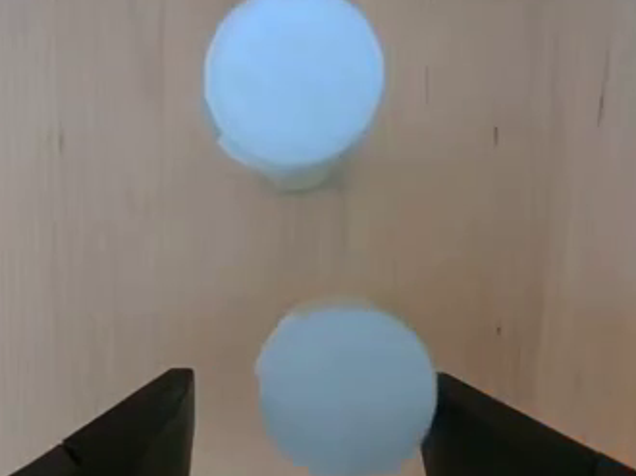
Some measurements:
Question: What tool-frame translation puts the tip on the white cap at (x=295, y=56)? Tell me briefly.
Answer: Move 0.4 cm left, 5.7 cm up and 0.2 cm forward.

